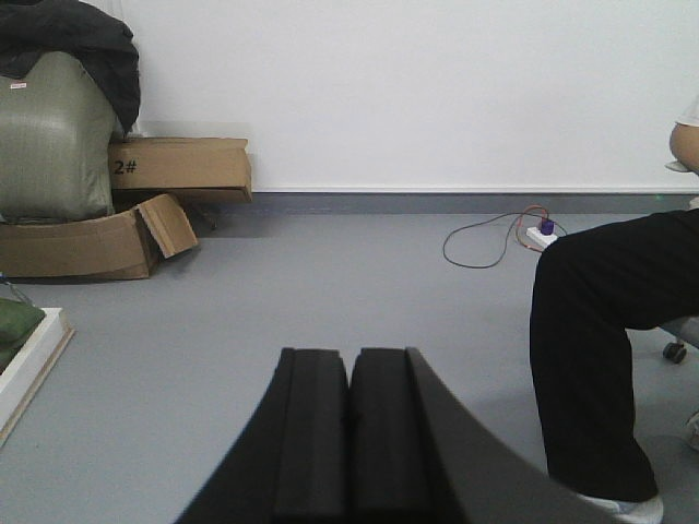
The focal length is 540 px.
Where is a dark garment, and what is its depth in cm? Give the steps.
Pixel: (609, 278)
Endpoints: (614, 224), (614, 498)
Size in the image = 498 - 224 = 274 px
Real size ≈ 51.6 cm
Depth = focal length * real size / size in the image = 540 * 51.6 / 274 = 101.7 cm
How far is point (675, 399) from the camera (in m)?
1.42
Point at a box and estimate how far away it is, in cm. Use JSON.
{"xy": [200, 169], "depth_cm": 199.1}
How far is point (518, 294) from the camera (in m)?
1.86
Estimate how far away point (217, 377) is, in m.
1.45
